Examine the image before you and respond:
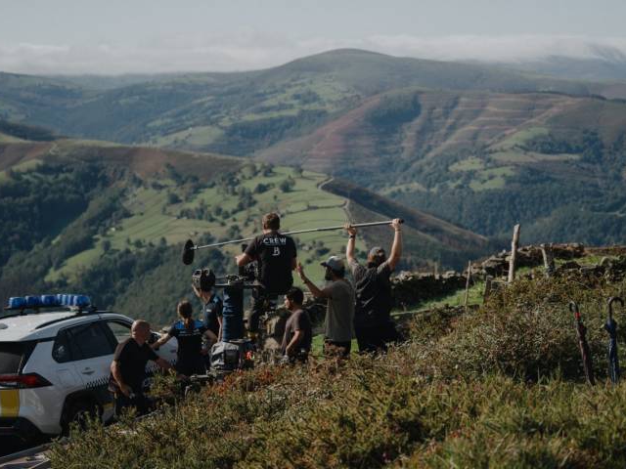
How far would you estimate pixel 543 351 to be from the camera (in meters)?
9.38

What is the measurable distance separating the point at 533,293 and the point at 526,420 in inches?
293

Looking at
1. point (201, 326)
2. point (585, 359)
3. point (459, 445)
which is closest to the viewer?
point (459, 445)

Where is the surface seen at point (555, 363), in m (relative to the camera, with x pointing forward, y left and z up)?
(9.42, -2.51, -1.35)

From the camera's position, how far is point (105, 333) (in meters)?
11.4

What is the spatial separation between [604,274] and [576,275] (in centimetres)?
139

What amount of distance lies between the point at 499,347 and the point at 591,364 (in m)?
1.04

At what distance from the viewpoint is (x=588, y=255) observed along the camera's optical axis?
85.8ft

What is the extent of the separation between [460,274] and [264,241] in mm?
11621

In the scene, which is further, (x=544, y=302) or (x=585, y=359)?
(x=544, y=302)

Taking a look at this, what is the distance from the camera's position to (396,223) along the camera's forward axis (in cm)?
1064

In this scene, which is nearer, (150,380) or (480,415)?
(480,415)

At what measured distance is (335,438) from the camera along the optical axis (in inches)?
266

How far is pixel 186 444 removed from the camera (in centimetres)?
816

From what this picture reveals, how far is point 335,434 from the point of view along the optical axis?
6772 millimetres

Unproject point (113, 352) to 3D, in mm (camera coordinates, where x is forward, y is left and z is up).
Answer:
(11330, 2469, -1462)

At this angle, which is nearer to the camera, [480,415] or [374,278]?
[480,415]

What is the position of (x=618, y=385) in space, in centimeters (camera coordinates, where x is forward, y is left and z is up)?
(721, -243, -120)

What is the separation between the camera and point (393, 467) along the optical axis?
20.5 ft

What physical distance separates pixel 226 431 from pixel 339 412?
6.01 feet

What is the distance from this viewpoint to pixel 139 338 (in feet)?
33.1

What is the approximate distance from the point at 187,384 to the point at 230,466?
3055 mm

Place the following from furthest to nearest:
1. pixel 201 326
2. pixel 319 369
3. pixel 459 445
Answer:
pixel 201 326 → pixel 319 369 → pixel 459 445
